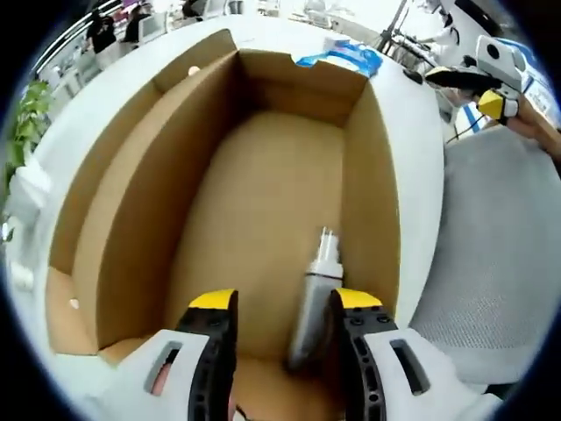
> Between the silver spray bottle at pixel (317, 294) and the open cardboard shoe box at pixel (263, 202), how much farther out is the latter in cm? Number only.
4.7
> Determine whether the spot at pixel (259, 295) is positioned farther from the camera than the spot at pixel (330, 210). Yes or no?
No.
> How far is the silver spray bottle at pixel (317, 294) from the open cardboard shoe box at pixel (263, 202) in cm? Number only.
9.6
> Between the spot at pixel (382, 275) and the spot at pixel (287, 322), which is at greater depth?
spot at pixel (287, 322)
> How far is the spot at pixel (297, 197) away from the spot at pixel (285, 245) in cm? Number only.
4.8
> Is it the spot at pixel (285, 245) or the spot at pixel (308, 342) that's farther from the camera?
spot at pixel (285, 245)
